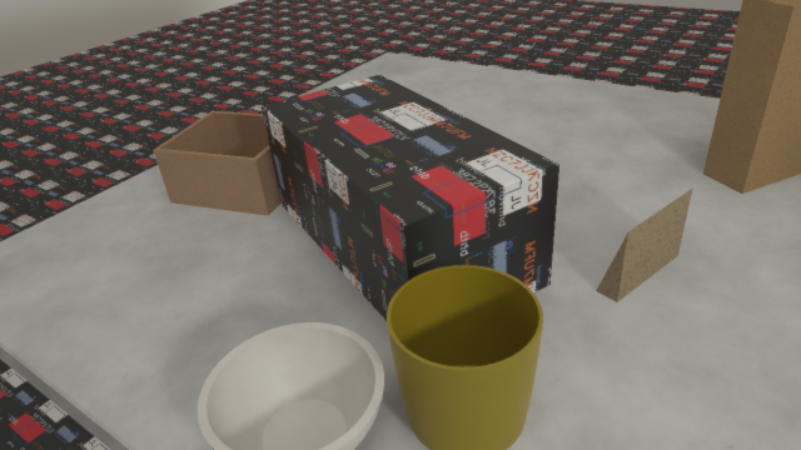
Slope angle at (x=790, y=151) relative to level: 90°
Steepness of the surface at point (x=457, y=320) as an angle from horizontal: 85°
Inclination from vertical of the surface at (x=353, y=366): 26°
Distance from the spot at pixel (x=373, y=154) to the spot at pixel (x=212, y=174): 21 cm
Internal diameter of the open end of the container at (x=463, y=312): 8 cm
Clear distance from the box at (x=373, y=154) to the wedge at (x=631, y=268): 3 cm
